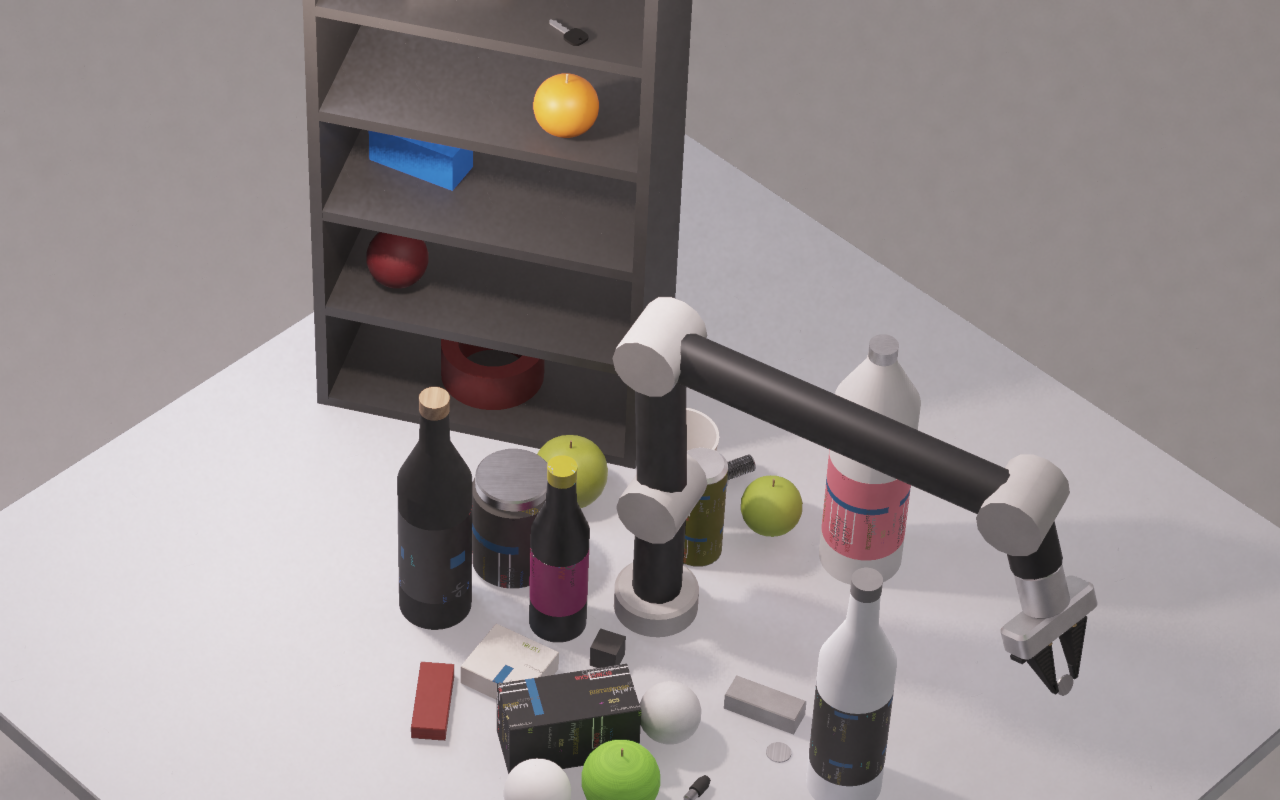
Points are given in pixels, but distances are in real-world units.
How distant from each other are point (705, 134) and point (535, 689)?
2165 millimetres

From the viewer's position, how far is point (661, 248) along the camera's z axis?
12.884 feet

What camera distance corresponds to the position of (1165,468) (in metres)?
4.085

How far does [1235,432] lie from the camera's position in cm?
535.0

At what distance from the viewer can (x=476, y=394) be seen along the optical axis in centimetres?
408.1

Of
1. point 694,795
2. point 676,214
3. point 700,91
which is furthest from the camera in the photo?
point 700,91

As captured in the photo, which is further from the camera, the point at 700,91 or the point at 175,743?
the point at 700,91

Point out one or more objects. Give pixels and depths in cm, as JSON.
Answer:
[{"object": "bottle", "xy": [864, 492], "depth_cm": 384.7}, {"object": "block", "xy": [432, 701], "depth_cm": 378.9}]

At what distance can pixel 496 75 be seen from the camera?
386.1 cm

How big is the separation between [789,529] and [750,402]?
385 millimetres

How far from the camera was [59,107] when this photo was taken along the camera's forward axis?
18.908 feet

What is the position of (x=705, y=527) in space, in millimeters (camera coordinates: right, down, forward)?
(68, 133, 3909)

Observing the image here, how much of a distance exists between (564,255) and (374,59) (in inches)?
11.10

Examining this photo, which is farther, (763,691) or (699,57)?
(699,57)

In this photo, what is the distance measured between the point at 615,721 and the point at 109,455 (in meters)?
0.686

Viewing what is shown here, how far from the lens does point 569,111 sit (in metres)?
3.753

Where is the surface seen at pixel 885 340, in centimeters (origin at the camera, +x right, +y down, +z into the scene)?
(24.6, -6.0, 376.2)

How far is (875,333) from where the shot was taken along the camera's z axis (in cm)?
422.1
